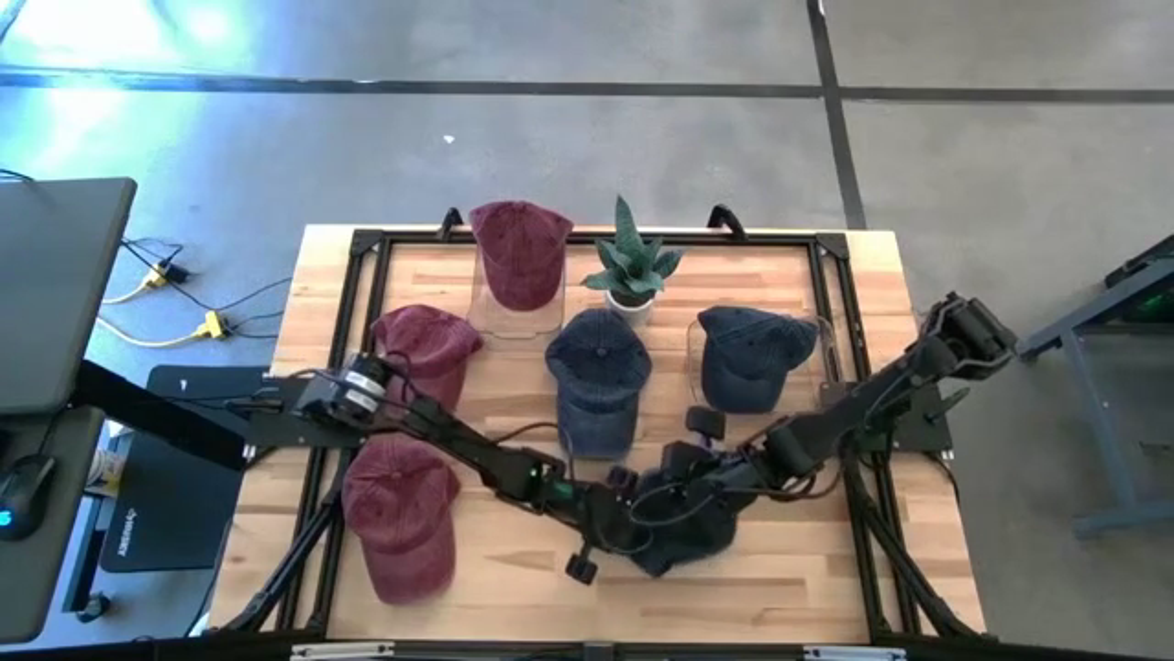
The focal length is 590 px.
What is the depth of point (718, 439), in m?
0.851
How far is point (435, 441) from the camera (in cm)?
71.1
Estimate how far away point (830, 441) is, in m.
0.673
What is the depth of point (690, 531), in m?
0.777
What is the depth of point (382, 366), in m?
0.721
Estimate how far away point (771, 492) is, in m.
0.691
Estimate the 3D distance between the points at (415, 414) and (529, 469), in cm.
19.4
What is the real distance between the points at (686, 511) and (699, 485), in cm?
10.6
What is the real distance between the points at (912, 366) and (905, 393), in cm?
3.2
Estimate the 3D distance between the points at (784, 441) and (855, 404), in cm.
9.1
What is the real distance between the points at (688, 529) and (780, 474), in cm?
14.4
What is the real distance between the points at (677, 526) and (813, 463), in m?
0.207
